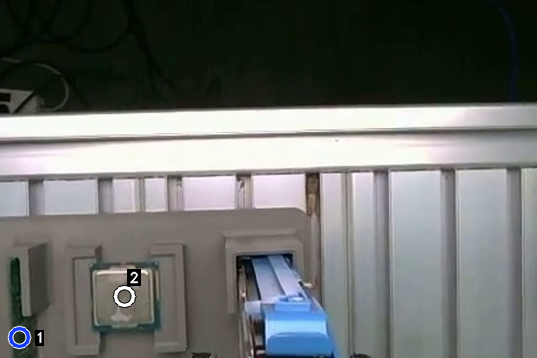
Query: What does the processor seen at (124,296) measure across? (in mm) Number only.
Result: 35
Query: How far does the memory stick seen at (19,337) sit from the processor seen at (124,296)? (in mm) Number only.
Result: 56
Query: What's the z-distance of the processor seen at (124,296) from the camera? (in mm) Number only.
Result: 265
